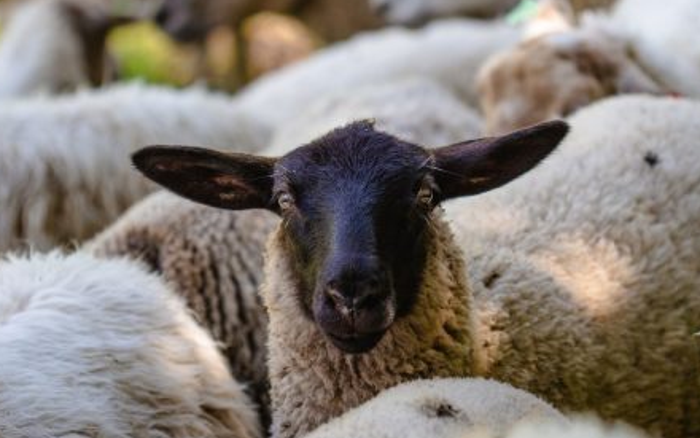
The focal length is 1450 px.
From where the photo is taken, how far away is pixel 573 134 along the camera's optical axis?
440cm

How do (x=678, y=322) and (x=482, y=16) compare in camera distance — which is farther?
(x=482, y=16)

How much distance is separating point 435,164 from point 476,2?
3.70m

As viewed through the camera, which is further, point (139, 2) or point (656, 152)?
point (139, 2)

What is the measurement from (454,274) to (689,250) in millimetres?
793

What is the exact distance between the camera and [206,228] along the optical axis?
14.6 feet

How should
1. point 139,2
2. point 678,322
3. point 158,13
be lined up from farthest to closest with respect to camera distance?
point 139,2
point 158,13
point 678,322

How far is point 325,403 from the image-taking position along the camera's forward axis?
3476 millimetres

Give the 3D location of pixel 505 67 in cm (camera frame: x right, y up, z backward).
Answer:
(53, 52, -490)

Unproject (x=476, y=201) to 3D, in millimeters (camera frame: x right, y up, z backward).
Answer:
(364, 50, -4156)

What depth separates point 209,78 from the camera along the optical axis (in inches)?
381

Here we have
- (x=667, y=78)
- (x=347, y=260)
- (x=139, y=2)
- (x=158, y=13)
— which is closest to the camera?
(x=347, y=260)

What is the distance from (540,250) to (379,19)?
191 inches

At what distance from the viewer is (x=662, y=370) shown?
3713 mm

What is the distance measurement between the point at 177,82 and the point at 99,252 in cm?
552

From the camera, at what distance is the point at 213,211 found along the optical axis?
4498 mm

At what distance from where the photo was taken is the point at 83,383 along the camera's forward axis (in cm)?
350

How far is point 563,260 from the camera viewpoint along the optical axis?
3.82 m

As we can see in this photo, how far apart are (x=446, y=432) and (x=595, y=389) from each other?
0.94 meters

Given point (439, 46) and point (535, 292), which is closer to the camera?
point (535, 292)

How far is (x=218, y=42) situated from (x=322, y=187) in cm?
668

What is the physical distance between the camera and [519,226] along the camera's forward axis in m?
3.96

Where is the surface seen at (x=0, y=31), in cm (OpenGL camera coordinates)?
(-239, 129, -1014)
